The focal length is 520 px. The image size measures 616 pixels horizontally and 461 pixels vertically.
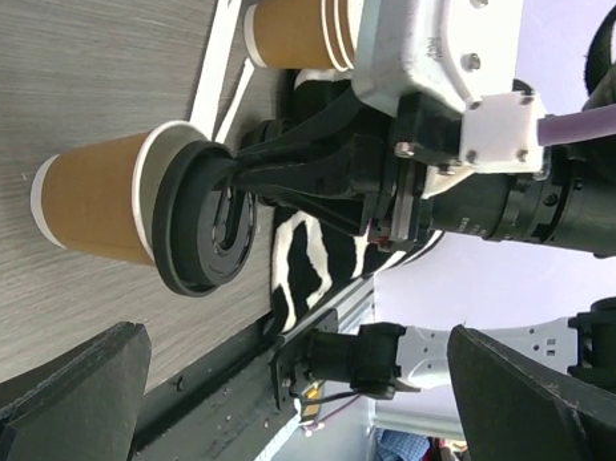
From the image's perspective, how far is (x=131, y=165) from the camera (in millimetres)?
270

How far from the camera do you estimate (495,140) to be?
13.8 cm

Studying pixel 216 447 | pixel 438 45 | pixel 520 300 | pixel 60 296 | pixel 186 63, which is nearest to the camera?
pixel 438 45

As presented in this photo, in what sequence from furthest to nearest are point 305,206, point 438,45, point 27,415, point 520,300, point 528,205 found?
point 520,300 → point 305,206 → point 528,205 → point 438,45 → point 27,415

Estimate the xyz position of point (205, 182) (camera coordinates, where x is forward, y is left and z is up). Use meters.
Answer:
(0.269, 0.052, 0.024)

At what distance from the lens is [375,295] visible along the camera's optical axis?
97.7 cm

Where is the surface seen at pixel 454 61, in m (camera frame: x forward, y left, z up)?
(0.148, -0.041, 0.047)

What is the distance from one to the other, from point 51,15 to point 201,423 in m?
0.346

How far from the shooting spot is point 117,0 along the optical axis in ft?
1.232

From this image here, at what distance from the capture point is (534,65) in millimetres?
802

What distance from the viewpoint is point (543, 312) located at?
855 millimetres

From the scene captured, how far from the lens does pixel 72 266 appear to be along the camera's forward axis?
0.338 meters

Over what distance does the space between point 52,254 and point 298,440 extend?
452 millimetres

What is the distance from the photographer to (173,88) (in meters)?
0.434

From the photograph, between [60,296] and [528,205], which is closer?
[528,205]

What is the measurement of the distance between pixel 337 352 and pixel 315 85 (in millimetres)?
319

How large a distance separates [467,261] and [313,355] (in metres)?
0.377

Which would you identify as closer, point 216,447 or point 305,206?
point 305,206

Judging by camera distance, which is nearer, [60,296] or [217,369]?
[60,296]

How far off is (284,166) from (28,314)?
18.1 centimetres

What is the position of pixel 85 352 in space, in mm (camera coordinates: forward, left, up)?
(107, 46, -26)

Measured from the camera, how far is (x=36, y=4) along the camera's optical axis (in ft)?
1.034

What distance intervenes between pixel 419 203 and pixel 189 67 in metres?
0.315
